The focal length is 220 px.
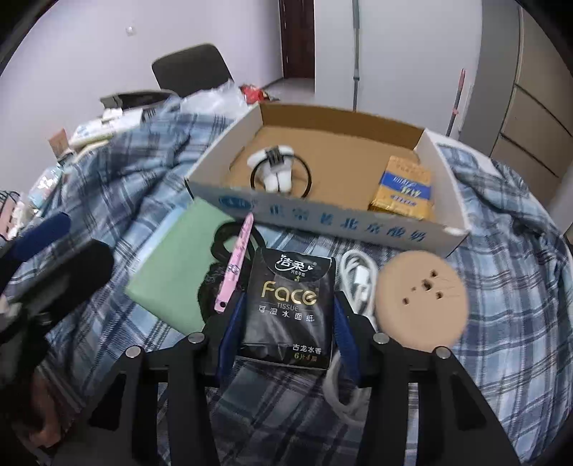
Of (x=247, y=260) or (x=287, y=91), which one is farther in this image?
(x=287, y=91)

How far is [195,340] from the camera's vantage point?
0.074 metres

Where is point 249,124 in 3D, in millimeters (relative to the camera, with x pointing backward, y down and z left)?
(-254, -147, 47)

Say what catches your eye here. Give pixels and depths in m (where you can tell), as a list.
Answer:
- round tan puff [422,301]: 0.123 m
- white cable [358,283]
- pink hair clip [236,258]: 0.139 m
- yellow tissue pack [403,190]: 0.183 m
- black hair tie [275,172]
- cardboard box [322,212]: 0.154 m

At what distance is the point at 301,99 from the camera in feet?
8.014

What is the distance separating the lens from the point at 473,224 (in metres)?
0.180

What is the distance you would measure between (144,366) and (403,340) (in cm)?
13.5

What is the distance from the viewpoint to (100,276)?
0.061 metres

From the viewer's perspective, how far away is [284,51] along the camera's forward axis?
9.152 ft

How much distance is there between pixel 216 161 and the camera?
0.206 m

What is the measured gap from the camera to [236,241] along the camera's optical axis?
152 millimetres

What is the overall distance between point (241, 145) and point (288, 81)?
12.739ft

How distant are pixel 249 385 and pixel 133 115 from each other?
508mm

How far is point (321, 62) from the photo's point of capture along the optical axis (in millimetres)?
953

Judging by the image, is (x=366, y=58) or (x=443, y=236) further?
(x=366, y=58)

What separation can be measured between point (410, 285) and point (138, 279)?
6.99 inches

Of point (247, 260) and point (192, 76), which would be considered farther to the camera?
point (192, 76)

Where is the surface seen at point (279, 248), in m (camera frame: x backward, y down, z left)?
(-0.175, 0.007, 0.004)
